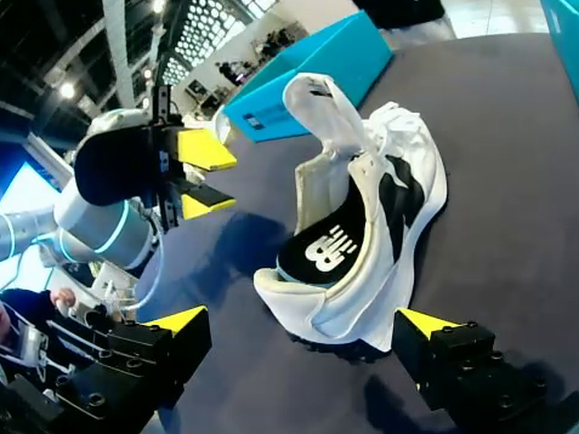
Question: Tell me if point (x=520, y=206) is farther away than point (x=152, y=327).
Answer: yes

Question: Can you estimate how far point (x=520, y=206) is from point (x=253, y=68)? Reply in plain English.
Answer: I get 7.495 metres.

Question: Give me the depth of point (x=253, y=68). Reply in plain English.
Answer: Depth: 6.266 metres.

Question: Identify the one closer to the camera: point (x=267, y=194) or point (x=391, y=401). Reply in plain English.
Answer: Pretty sure it's point (x=391, y=401).

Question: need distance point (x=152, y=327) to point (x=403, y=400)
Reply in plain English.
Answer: I'd say 0.190 metres.

